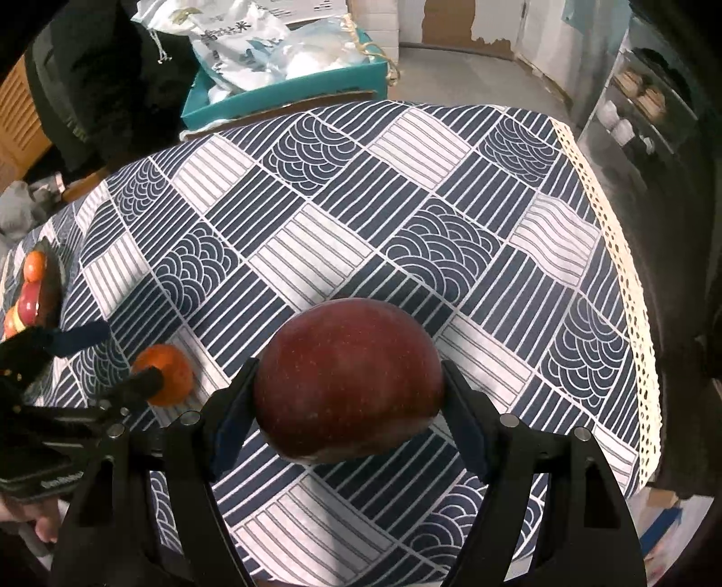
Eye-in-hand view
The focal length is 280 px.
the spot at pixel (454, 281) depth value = 0.189 meters
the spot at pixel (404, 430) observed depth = 0.087 meters
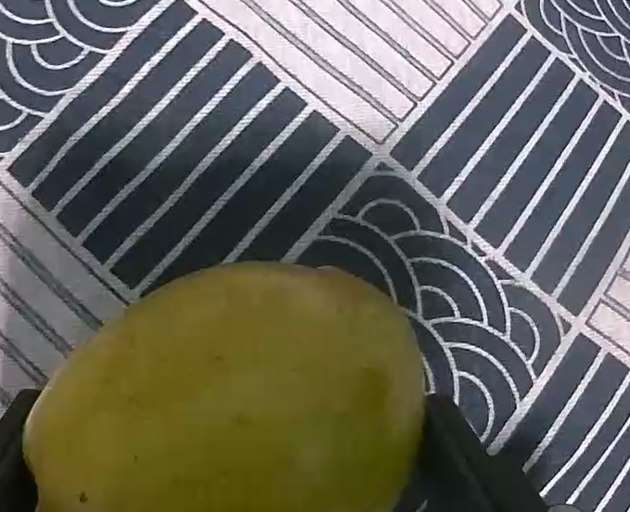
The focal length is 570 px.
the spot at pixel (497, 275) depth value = 0.151 meters
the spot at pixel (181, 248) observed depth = 0.140 meters
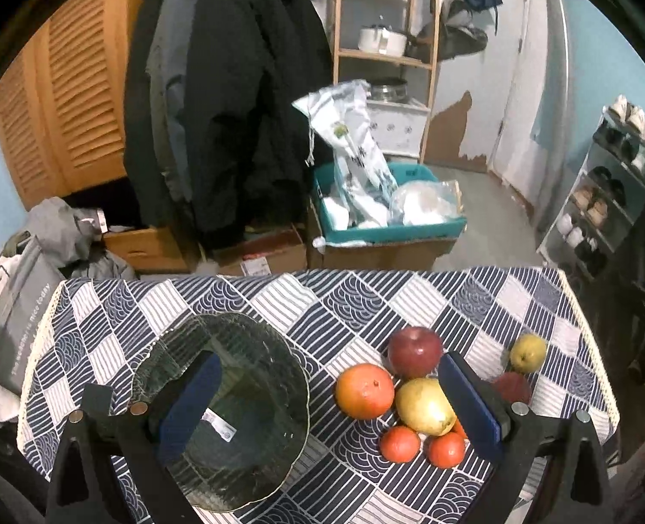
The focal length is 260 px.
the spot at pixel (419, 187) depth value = 0.569 meters
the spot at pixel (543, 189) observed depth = 1.080 meters
